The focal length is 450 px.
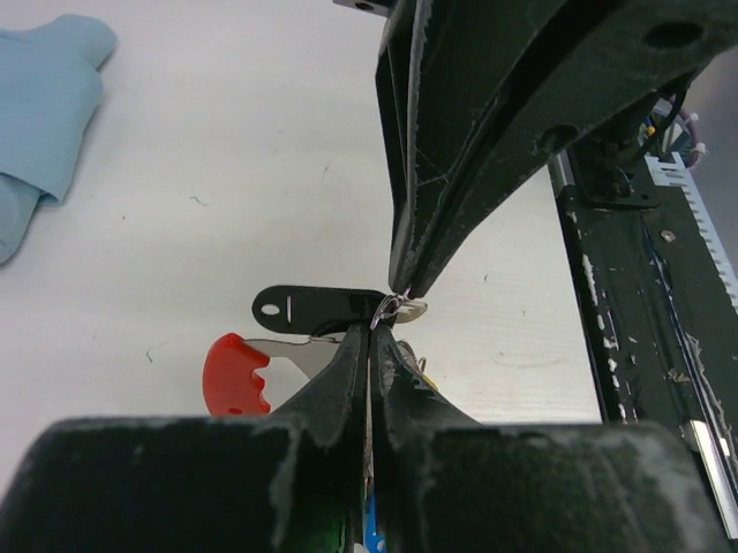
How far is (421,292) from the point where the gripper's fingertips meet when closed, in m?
0.022

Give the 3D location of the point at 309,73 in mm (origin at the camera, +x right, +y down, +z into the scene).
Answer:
(-69, -211, 466)

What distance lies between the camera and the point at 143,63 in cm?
45.3

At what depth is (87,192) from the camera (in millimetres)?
363

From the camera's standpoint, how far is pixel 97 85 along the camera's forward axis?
1.284 ft

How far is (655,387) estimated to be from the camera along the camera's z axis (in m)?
0.310

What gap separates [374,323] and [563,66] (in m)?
0.089

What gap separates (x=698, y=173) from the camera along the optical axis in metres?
0.427

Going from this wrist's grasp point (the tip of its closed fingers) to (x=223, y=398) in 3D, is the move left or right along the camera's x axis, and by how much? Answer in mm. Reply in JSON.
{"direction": "left", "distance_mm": 63}

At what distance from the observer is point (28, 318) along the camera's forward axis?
0.303 metres

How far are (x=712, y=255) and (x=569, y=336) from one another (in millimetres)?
160

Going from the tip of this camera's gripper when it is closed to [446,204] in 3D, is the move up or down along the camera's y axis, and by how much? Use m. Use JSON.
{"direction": "up", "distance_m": 0.038}

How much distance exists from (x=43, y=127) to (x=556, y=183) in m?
0.429

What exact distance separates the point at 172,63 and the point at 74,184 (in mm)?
173

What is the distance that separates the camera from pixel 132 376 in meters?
0.289

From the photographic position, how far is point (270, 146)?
0.406 m

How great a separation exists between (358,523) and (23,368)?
0.305 m

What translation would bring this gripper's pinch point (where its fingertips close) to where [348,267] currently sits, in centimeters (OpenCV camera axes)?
(-1.8, -2.5, 19.5)

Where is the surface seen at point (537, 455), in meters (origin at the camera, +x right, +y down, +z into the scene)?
(0.012, 0.013, 0.033)

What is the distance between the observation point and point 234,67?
461 mm

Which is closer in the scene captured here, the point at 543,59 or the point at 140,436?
the point at 140,436

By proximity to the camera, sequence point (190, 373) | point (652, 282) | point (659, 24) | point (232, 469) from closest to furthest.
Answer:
point (232, 469), point (659, 24), point (190, 373), point (652, 282)

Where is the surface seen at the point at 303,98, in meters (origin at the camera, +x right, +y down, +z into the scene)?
(-0.072, -0.176, 0.444)

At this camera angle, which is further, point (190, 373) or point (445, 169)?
point (190, 373)

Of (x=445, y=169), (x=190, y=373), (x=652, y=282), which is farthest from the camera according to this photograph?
(x=652, y=282)

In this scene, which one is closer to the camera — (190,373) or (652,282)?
(190,373)

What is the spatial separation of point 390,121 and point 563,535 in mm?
137
